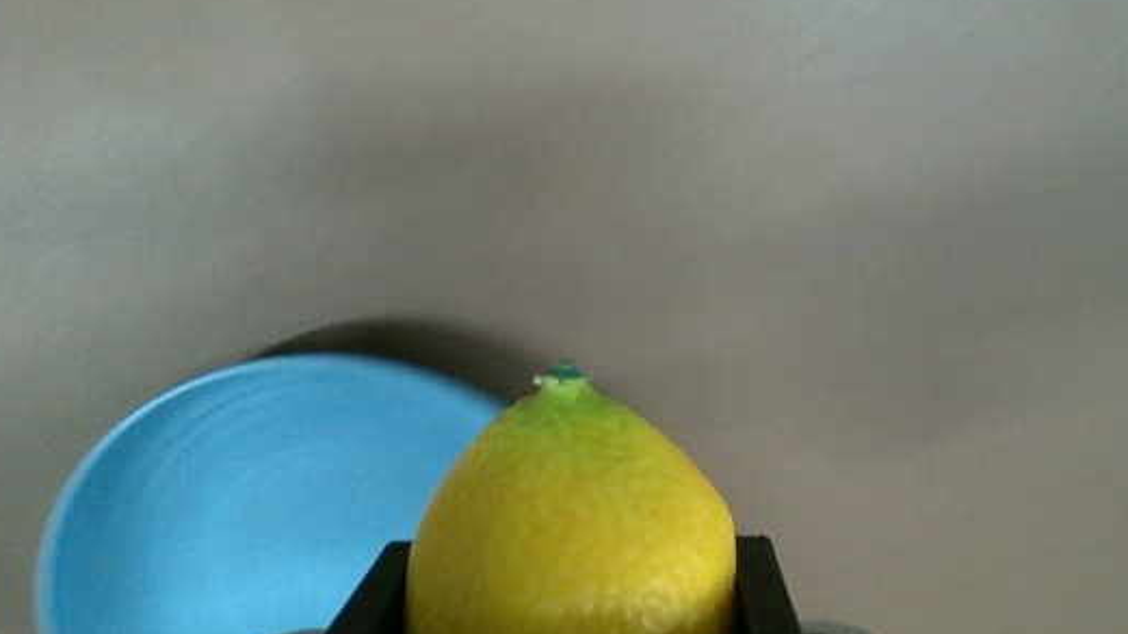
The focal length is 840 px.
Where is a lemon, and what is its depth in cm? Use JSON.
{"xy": [572, 548], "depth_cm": 11.9}
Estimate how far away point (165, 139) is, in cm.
26.3
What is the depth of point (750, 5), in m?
0.252
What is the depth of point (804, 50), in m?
0.255
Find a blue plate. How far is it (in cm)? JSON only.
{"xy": [217, 531], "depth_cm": 28.2}
